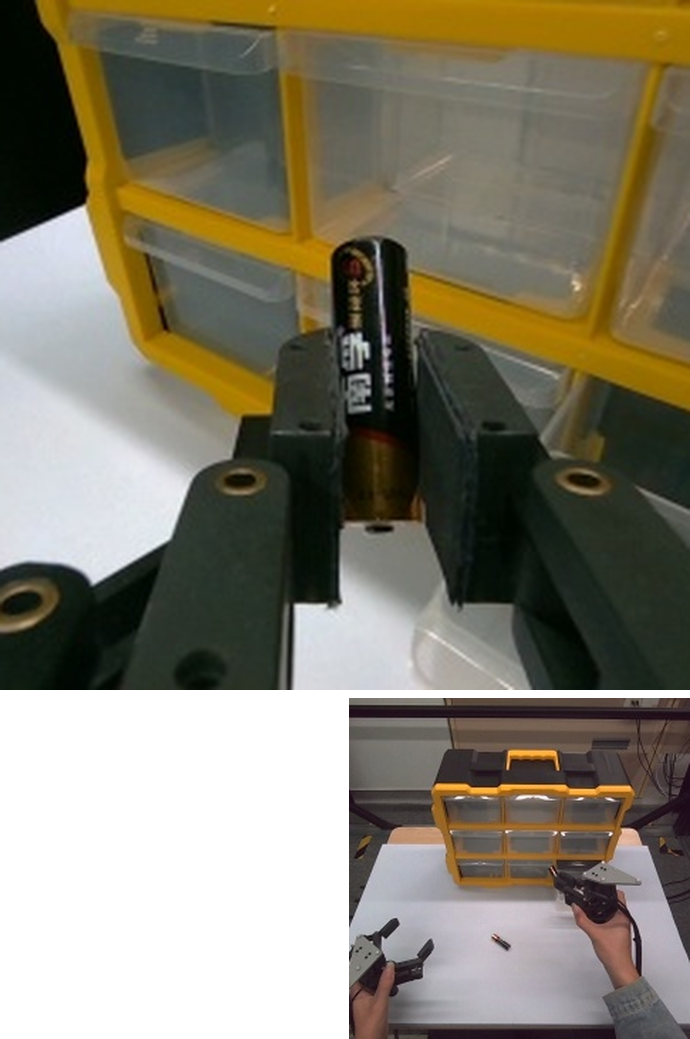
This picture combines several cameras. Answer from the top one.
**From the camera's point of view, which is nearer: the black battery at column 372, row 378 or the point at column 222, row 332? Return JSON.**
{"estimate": "black battery at column 372, row 378"}

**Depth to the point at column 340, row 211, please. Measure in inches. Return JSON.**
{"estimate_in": 9.6}

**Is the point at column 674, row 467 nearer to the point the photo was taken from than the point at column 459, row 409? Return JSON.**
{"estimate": false}

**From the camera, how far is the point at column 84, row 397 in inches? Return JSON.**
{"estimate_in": 14.5}

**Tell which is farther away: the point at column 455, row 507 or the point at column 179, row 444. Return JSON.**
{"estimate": "point at column 179, row 444"}

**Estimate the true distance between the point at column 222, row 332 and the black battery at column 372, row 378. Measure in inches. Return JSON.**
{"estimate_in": 10.3}

